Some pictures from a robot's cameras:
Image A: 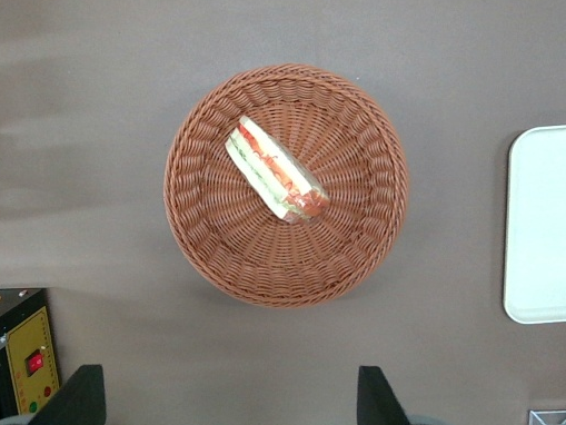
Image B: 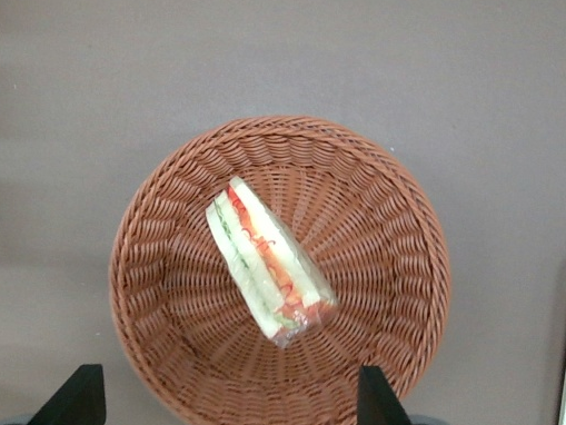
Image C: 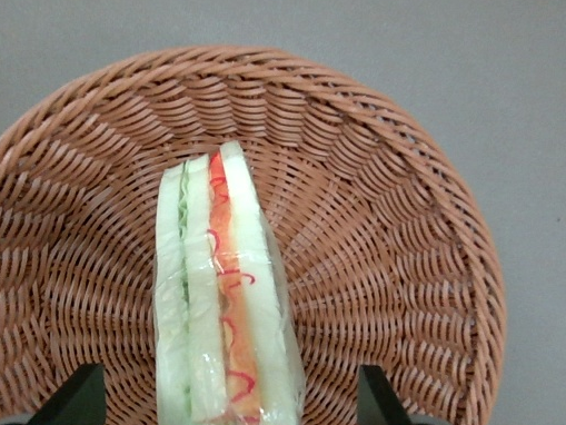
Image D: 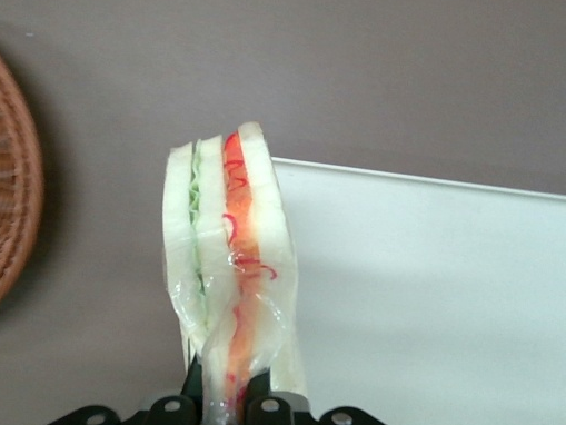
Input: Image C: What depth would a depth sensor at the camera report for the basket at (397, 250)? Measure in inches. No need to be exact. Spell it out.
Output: Ten inches
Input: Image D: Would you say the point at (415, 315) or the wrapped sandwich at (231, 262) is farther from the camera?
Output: The point at (415, 315)
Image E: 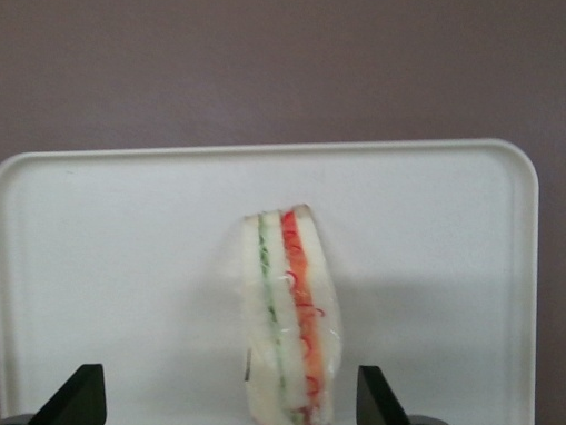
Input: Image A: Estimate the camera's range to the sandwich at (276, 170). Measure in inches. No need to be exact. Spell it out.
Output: Eighteen inches
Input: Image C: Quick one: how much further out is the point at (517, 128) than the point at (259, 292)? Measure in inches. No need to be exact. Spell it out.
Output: Four inches
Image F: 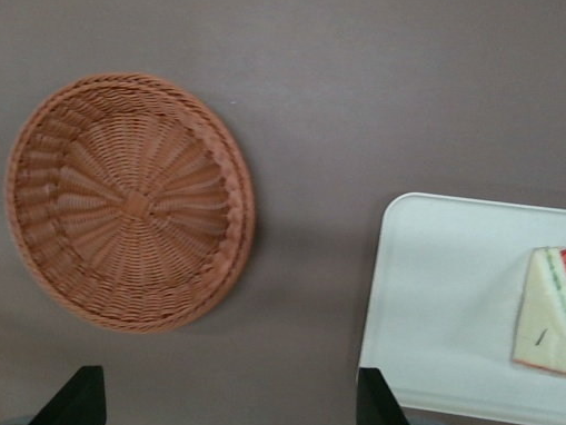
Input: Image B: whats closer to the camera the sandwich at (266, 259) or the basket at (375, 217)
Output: The sandwich
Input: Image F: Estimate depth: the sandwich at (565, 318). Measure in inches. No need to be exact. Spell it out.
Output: Twenty inches
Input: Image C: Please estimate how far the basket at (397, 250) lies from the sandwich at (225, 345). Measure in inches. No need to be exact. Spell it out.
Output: Six inches
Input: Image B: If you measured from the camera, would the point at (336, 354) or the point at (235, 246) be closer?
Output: The point at (235, 246)
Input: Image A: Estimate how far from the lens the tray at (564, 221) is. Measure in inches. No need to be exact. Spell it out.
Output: Twenty-three inches
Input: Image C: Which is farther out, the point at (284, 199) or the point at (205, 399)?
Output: The point at (284, 199)
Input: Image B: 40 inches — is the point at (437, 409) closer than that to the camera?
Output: Yes
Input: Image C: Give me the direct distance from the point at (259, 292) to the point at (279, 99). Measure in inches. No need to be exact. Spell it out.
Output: Four inches
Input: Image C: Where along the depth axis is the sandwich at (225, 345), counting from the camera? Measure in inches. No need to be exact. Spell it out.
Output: Six inches
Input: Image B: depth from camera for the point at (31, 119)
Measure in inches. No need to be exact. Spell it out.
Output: Sixteen inches
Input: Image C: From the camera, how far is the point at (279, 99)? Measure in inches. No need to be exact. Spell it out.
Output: Nine inches
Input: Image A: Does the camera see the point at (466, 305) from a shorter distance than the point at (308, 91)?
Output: No
